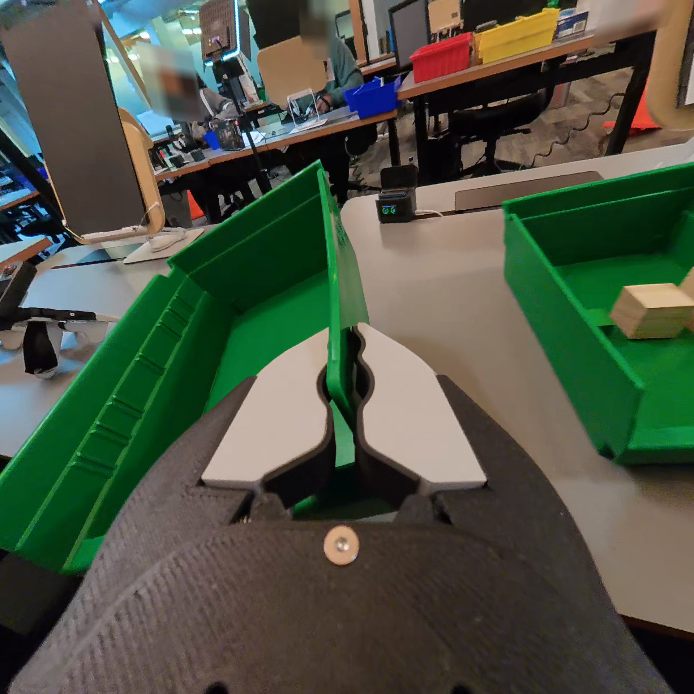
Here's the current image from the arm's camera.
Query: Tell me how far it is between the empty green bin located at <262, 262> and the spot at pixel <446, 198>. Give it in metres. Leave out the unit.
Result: 0.493
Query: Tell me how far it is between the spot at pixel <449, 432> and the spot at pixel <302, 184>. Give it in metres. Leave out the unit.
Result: 0.291
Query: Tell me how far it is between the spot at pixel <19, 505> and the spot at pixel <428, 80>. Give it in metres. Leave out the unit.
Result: 1.986
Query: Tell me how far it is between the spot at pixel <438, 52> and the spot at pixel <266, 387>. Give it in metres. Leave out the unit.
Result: 1.935
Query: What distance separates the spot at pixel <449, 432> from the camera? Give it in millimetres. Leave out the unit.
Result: 75
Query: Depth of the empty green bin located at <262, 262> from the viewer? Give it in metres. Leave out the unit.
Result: 0.338
